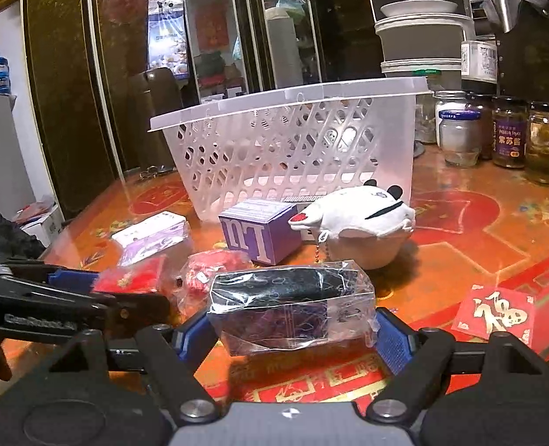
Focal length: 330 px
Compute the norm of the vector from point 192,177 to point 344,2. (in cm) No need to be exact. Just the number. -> 131
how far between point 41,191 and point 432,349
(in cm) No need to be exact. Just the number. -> 199
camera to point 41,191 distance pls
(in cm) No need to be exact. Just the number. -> 151
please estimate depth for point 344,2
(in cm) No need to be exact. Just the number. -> 118
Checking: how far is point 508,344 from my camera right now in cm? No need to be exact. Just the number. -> 7
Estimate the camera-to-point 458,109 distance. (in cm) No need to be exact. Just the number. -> 44
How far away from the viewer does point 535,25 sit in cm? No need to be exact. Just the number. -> 33
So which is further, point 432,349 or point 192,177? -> point 192,177
